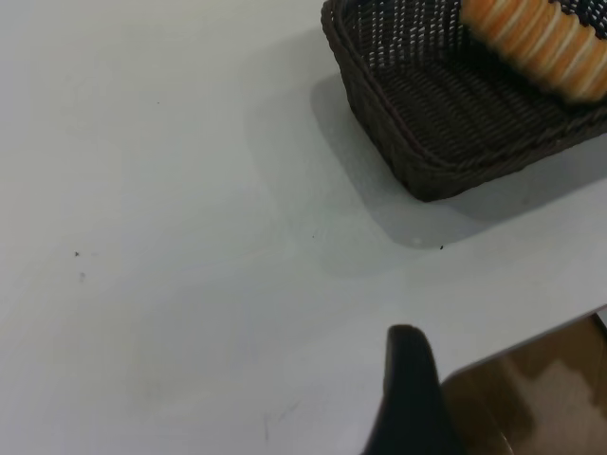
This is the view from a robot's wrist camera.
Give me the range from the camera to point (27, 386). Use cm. 42.5 centimetres
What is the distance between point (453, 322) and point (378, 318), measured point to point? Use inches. 2.2 inches
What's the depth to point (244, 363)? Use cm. 43.0 centimetres
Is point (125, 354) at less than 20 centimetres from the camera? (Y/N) N
